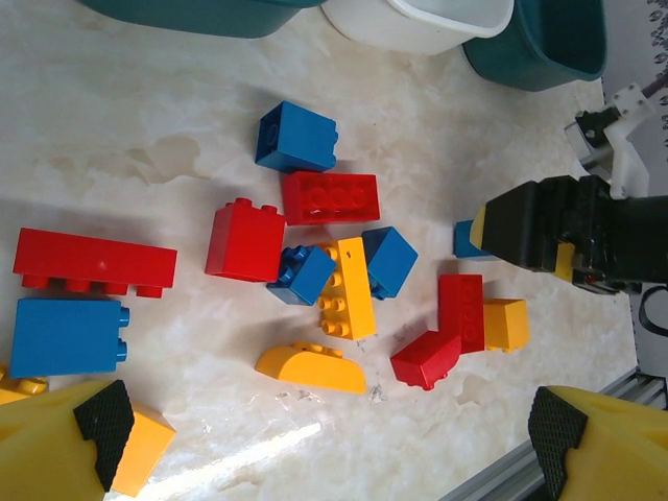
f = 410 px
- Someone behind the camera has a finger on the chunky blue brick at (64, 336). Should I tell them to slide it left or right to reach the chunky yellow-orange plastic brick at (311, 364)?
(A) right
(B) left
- A
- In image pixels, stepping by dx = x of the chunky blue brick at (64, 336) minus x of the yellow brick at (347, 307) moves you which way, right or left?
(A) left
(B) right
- A
